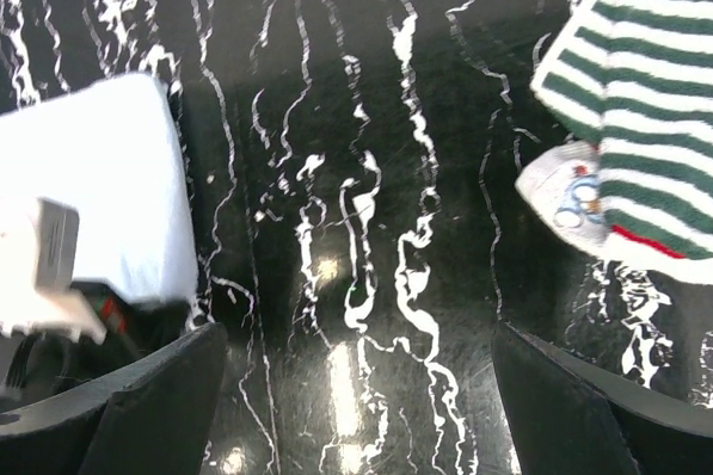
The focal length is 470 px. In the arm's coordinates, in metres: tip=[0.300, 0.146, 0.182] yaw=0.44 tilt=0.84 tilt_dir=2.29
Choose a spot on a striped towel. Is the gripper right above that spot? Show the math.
Striped towel: at (638, 75)
Spot straight below the gripper: (437, 285)
Gap right in the picture: about 0.111 m
Gap up in the picture: about 0.116 m
Picture right, in the arm's axes = (cos(yaw), sin(yaw)) = (cos(0.44), sin(0.44)) = (0.905, 0.426)
Picture up, in the arm's axes = (-sin(yaw), cos(yaw)) = (-0.426, 0.905)
Move = gap right * picture right + gap up * picture up = 0.111 * (0.905, 0.426) + 0.116 * (-0.426, 0.905) = (0.051, 0.152) m
Goal = tip + move = (0.300, 0.146) + (0.051, 0.152) = (0.351, 0.298) m
Length of the move = sqrt(0.051^2 + 0.152^2) = 0.160 m
Lined up (within 0.02 m)? 0.160 >= 0.02, so no
